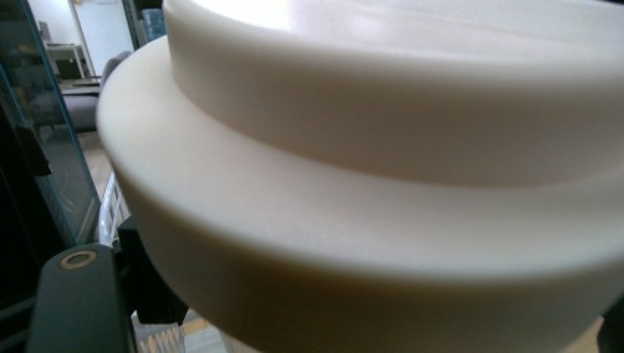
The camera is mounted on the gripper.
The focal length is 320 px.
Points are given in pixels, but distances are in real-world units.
Q: distance between the spot at [31, 115] and the spot at [61, 41]? Answer: The distance of the spot at [31, 115] from the spot at [61, 41] is about 3.4 m.
The spot at [22, 194] further away than the spot at [86, 221]? Answer yes or no. Answer: no
Which lies at a shorter distance from the camera: the spot at [89, 91] or the spot at [84, 50]? Answer: Of the spot at [89, 91] and the spot at [84, 50], the lower depth value goes to the spot at [89, 91].
How big is the depth gap between the spot at [61, 41] and the spot at [31, 115]? Answer: In this image, the spot at [61, 41] is behind the spot at [31, 115] by roughly 2.5 m.
Length of the straight line joining the spot at [22, 194] and the spot at [84, 50]? Answer: The direct distance between the spot at [22, 194] and the spot at [84, 50] works out to 3.6 m.
please estimate depth for the spot at [24, 200] Answer: From where the picture was taken, the spot at [24, 200] is about 1.1 m away.
